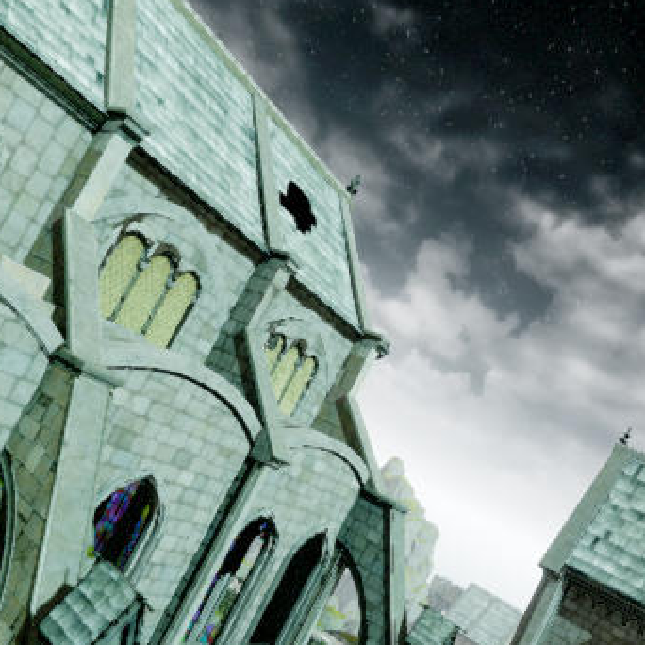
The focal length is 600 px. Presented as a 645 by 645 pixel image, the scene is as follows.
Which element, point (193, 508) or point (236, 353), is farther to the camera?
point (236, 353)

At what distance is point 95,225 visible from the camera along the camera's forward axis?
51.1 feet

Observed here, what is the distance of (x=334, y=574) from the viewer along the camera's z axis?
19448 millimetres

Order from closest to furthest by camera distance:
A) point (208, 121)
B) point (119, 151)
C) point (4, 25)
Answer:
point (4, 25) → point (119, 151) → point (208, 121)

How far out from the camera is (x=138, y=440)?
13.6 meters

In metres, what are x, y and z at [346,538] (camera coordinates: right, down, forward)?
(0.80, 7.38, 19.61)

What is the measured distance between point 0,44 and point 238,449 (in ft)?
32.4

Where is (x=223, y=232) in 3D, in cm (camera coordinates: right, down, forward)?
(-278, -241, 1815)

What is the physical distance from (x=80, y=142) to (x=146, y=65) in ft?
13.8

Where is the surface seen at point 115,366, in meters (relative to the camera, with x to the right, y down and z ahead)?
(-4.21, 1.00, 12.75)

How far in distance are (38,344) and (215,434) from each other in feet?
16.3

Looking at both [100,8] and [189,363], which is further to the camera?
[100,8]

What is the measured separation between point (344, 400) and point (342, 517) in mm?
4501

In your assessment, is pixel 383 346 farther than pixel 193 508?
Yes

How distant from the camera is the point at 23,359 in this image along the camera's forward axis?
37.5 feet

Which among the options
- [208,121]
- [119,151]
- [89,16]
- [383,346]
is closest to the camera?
[119,151]

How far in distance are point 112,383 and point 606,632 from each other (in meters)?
17.9

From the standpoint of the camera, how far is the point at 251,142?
21742mm

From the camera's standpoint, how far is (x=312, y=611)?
1920 cm

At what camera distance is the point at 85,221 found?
14.3m

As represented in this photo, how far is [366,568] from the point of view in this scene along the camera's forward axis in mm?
18675

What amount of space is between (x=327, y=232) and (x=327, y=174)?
3354 mm

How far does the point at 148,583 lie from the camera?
1465cm
